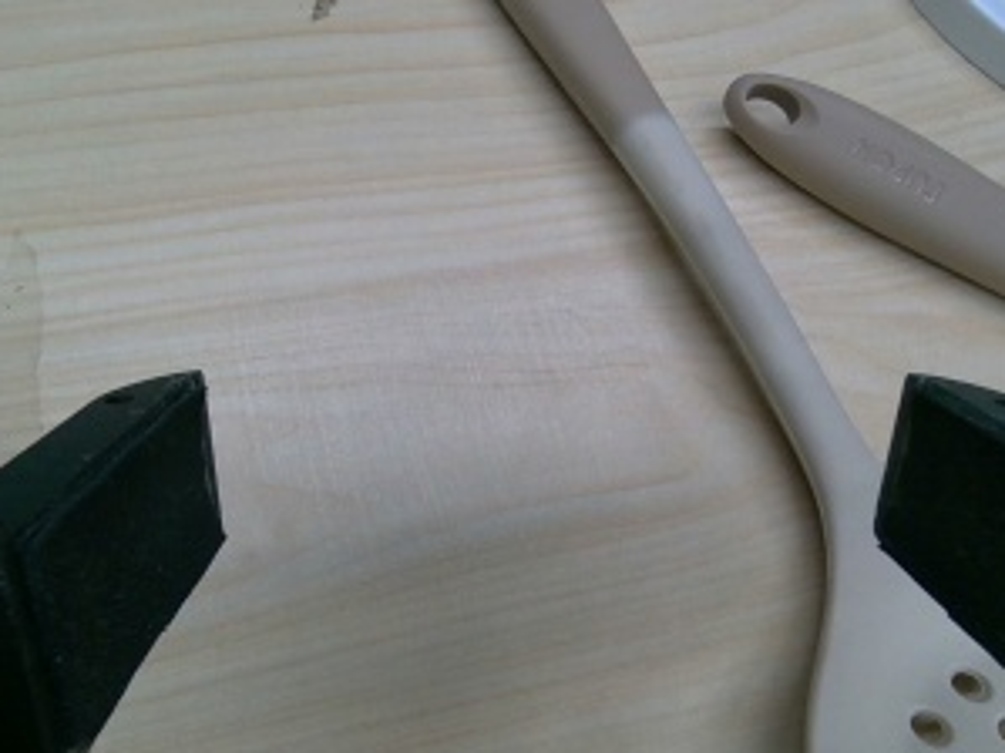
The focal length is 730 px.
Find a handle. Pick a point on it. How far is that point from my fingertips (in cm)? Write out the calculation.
Where the fingertips would meet: at (563, 445), depth ≈ 11.2 cm
Handle: at (885, 176), depth ≈ 17.3 cm
Forward = object depth - fingertip depth = 17.3 - 11.2 = 6.1 cm
Right of the fingertips ≈ 8.3 cm
Down from the fingertips ≈ -6.1 cm
Distance = √(forward² + right² + down²) = √(6.1² + 8.3² + (-6.1)²) = 12.0 cm
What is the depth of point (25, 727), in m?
0.064
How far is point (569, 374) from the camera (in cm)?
16.7
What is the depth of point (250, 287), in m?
0.170
